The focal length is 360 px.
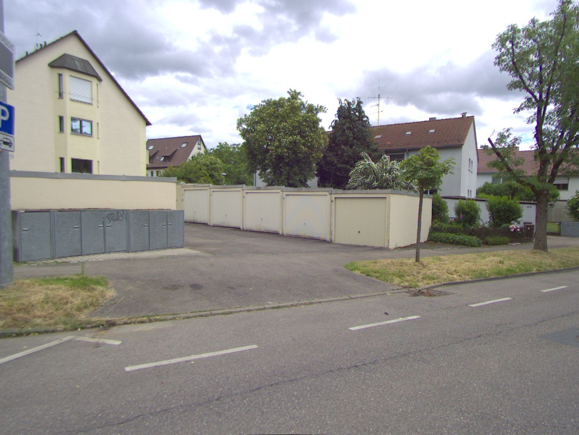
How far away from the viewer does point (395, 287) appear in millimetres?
8353

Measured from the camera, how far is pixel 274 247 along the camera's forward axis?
13388 mm

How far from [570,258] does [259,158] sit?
19.3 meters

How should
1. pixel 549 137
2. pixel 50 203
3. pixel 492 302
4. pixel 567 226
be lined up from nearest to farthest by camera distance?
pixel 492 302, pixel 50 203, pixel 549 137, pixel 567 226

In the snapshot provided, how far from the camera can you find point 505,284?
884 cm

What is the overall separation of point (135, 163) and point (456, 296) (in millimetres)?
28033

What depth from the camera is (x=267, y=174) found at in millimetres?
25921

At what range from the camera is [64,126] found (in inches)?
959

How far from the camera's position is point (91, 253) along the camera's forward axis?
10.1 m

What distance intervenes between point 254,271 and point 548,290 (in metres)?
6.83

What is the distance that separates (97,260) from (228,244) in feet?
17.4

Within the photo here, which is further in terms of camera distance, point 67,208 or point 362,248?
point 362,248

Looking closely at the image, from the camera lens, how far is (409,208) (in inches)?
682

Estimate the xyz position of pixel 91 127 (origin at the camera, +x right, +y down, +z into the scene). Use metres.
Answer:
(-14.39, -6.29, 25.89)

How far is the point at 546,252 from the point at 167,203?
14.5 metres

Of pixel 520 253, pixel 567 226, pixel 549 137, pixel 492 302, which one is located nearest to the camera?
pixel 492 302

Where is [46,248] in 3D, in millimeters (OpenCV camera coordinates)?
(-6339, 772, 9277)

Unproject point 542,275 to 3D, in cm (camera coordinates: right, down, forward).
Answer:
(745, 164, 1051)

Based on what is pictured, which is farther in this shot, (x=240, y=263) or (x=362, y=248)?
(x=362, y=248)

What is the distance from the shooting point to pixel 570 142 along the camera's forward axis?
13677 mm

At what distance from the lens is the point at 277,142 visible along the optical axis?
24830 mm

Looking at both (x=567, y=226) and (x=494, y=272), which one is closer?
(x=494, y=272)

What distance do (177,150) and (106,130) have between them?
140 ft
